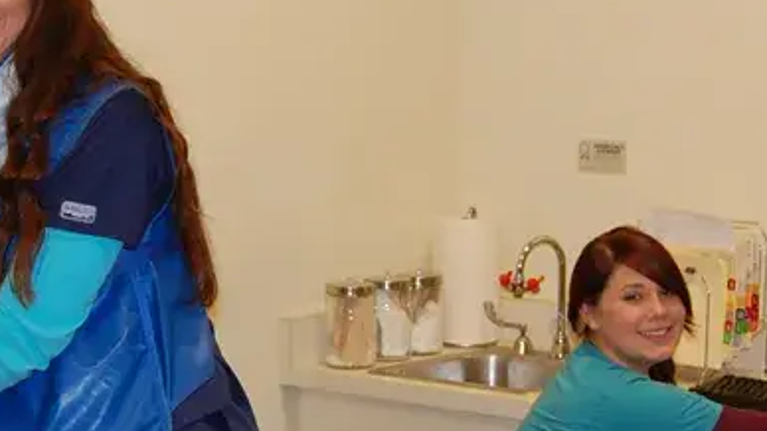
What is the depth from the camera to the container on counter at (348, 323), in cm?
369.3
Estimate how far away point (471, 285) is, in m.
3.88
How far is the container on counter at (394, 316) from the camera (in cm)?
377.3
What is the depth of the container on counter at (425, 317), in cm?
383.6
